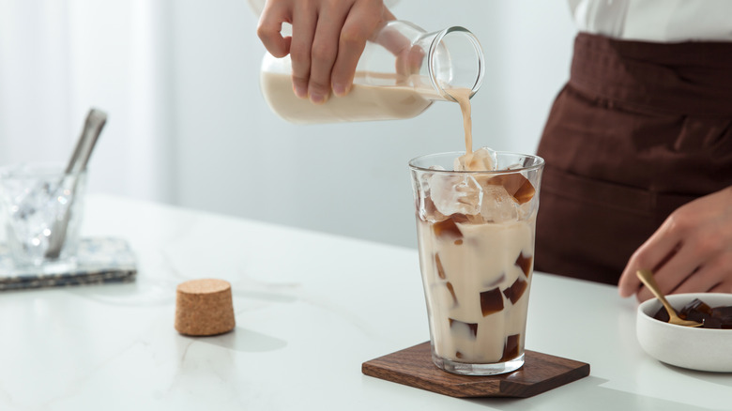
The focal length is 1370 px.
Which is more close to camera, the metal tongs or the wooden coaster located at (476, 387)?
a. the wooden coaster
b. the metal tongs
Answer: a
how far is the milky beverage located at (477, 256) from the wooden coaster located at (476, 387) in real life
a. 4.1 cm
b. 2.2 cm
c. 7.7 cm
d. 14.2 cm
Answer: c
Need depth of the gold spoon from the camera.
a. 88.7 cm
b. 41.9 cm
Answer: a
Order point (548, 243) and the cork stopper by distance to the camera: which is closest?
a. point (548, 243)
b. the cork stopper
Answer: b
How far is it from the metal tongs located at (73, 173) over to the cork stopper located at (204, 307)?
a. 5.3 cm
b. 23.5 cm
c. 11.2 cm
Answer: b
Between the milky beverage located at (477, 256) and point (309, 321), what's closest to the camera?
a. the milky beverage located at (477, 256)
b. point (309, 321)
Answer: a
